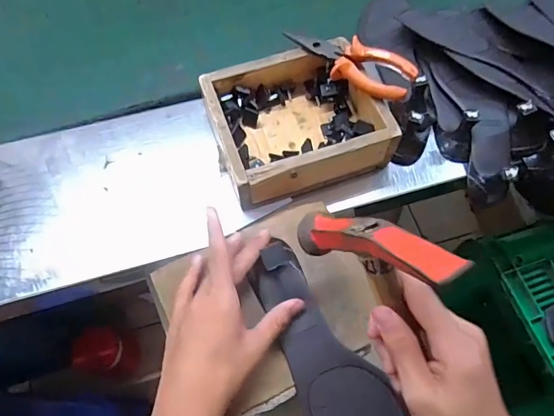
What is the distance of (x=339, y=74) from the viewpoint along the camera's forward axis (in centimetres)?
46.6

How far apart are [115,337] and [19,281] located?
0.642 m

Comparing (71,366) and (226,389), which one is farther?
(71,366)

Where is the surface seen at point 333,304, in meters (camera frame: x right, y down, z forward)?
(0.053, 0.091, 0.393)

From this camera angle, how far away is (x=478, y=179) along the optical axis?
0.482 metres

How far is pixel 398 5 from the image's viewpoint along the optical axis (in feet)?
2.045

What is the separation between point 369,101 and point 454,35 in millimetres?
214

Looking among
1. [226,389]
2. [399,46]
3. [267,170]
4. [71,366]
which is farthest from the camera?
[71,366]

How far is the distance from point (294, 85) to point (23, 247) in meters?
0.354

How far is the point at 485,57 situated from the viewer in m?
0.554

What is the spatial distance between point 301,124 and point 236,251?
18.9 centimetres

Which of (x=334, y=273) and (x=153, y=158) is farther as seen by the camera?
(x=153, y=158)

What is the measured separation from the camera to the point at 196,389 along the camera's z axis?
0.317 meters

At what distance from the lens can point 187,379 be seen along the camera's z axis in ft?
1.052

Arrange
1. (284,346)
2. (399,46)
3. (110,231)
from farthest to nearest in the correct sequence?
(399,46), (110,231), (284,346)

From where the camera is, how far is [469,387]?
257 mm

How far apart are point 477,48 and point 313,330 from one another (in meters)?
0.434

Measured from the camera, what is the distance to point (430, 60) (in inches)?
21.37

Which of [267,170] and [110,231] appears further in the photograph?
[110,231]

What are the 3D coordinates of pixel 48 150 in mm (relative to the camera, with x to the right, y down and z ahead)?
(-269, -67, 506)

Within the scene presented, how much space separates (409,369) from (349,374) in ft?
0.349

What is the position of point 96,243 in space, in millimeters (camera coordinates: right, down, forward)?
(-196, 40, 464)

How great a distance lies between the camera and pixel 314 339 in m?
0.379
